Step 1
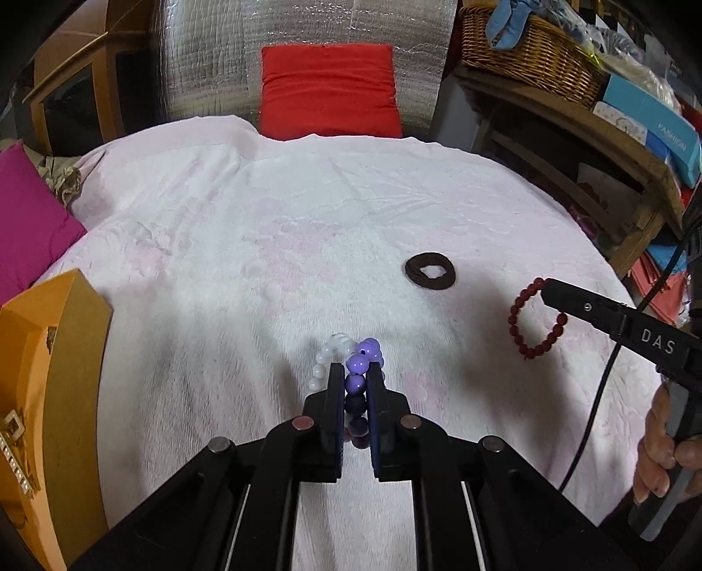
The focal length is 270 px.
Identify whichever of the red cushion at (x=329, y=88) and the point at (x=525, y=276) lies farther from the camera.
the red cushion at (x=329, y=88)
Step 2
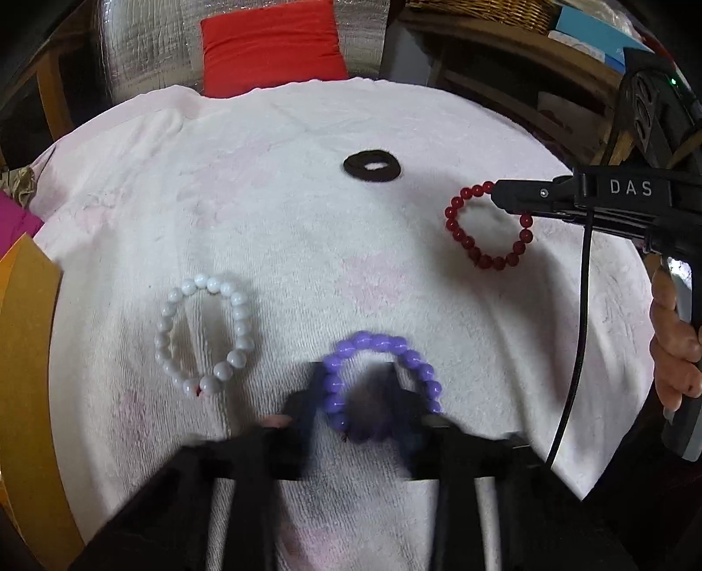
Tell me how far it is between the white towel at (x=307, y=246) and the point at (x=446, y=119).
roughly 35.2 centimeters
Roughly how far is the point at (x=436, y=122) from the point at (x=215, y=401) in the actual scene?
roughly 41.3 centimeters
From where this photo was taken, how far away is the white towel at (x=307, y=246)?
roughly 16.3 centimeters
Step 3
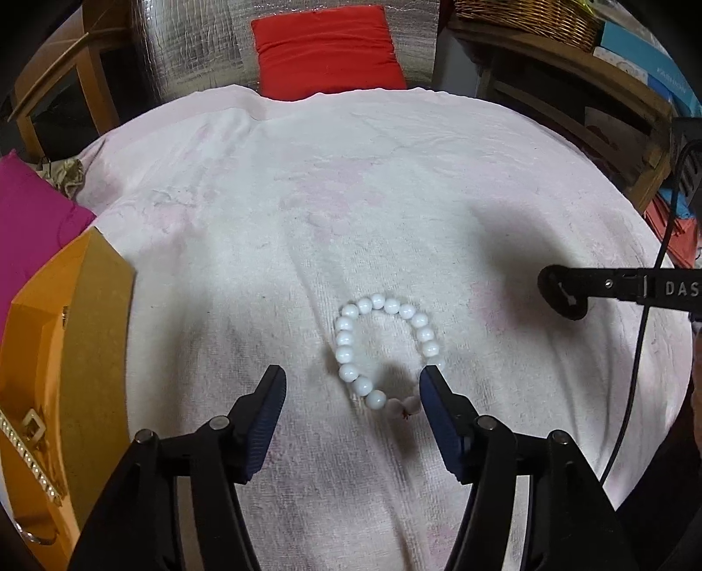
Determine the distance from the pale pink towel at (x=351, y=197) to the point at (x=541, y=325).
roughly 17.6 centimeters
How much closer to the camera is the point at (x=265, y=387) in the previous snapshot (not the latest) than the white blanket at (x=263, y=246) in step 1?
13.2 centimeters
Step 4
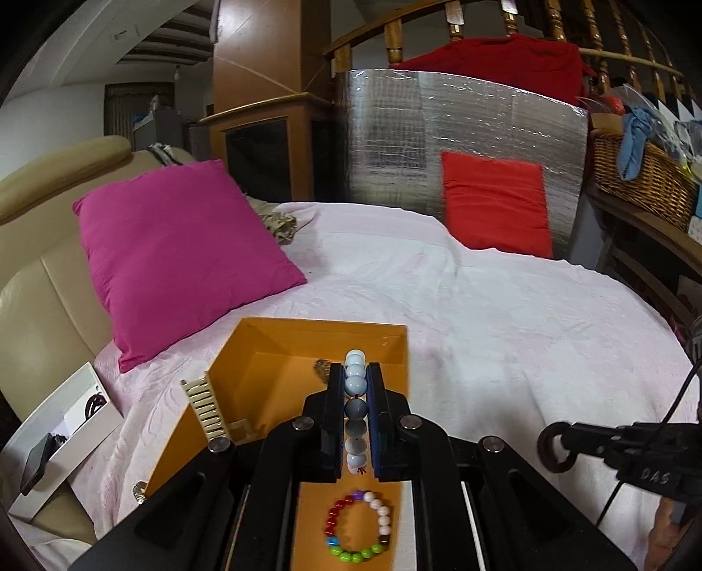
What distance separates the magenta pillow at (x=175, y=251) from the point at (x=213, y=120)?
roughly 74.4 centimeters
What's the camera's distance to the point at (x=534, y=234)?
roughly 71.9 centimeters
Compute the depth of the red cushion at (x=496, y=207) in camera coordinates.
roughly 75.1 centimeters
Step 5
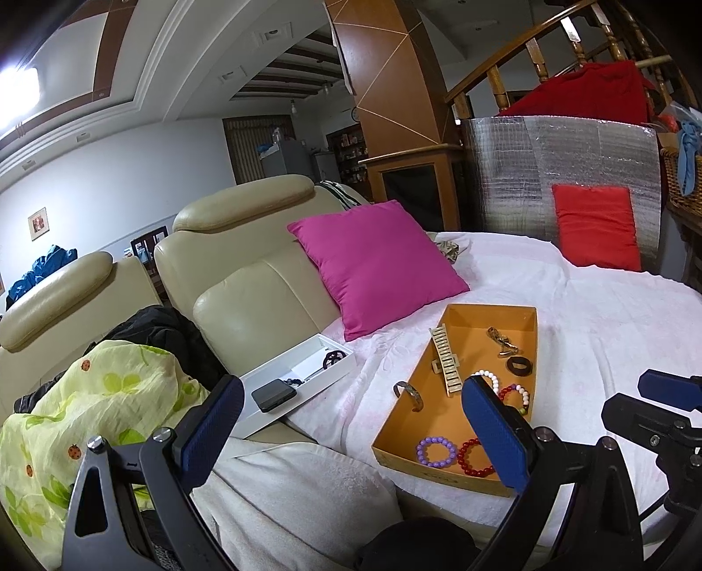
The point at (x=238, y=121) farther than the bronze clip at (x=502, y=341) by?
roughly 320.0 centimeters
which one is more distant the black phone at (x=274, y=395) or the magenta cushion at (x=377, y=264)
the magenta cushion
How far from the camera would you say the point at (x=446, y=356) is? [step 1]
roughly 19.3 centimeters
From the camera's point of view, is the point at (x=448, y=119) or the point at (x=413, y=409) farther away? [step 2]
the point at (x=448, y=119)
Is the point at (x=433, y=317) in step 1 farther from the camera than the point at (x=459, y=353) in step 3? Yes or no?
yes
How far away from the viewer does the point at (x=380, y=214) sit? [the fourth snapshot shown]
roughly 67.9 centimeters
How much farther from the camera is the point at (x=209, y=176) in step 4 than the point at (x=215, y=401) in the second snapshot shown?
34.9 centimeters
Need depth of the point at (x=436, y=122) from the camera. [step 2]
roughly 31.3 centimeters
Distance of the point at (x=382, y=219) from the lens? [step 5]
roughly 74.3 centimeters
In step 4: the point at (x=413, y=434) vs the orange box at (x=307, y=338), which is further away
the orange box at (x=307, y=338)
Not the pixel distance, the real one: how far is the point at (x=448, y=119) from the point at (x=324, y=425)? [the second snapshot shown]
roughly 44.1 centimeters
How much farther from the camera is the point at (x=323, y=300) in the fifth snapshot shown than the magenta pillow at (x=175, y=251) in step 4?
35.0 centimeters
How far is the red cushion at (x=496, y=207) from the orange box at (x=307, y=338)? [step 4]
roughly 76.7 centimeters
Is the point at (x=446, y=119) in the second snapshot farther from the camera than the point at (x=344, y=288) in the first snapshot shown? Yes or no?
yes
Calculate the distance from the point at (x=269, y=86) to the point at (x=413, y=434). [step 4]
roughly 101.7 centimeters
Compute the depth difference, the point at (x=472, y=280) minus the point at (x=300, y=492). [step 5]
roughly 49.9 centimeters
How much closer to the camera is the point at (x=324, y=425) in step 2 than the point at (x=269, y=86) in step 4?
55.6 centimeters
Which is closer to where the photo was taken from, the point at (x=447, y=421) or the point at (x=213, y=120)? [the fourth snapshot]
the point at (x=447, y=421)
